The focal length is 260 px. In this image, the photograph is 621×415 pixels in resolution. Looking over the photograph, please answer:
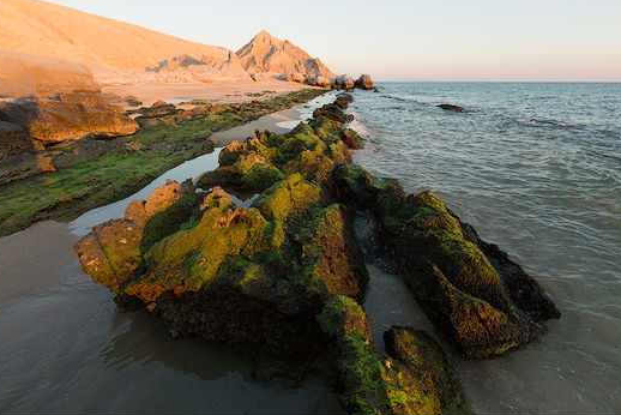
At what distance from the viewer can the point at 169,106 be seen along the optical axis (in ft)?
68.5

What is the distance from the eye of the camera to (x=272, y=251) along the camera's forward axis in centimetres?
416

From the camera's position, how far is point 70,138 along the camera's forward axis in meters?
11.7

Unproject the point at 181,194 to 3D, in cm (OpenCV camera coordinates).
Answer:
(-270, -28, 542)

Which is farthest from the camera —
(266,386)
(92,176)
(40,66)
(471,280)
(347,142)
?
(40,66)

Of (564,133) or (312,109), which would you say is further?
(312,109)

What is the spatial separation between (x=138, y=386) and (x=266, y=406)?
4.68 ft

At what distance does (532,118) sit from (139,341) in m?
33.6

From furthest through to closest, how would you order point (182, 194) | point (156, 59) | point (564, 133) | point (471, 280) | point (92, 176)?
1. point (156, 59)
2. point (564, 133)
3. point (92, 176)
4. point (182, 194)
5. point (471, 280)

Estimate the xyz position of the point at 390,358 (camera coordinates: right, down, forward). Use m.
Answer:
(0.82, 1.56, 2.85)

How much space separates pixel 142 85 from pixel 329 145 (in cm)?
4257

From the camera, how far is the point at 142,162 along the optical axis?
958 cm

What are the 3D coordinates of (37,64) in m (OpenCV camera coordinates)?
(-25.60, -13.48, 23.48)

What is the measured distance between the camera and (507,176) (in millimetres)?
9718

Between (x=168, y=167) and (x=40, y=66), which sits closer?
(x=168, y=167)

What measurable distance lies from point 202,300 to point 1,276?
380cm

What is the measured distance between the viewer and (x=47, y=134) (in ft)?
35.5

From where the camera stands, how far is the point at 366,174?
7.24 m

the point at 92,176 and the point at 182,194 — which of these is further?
the point at 92,176

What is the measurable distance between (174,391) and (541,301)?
5.08m

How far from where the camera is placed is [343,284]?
4002 millimetres

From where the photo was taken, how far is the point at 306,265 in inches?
152

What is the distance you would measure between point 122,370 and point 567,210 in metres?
10.1
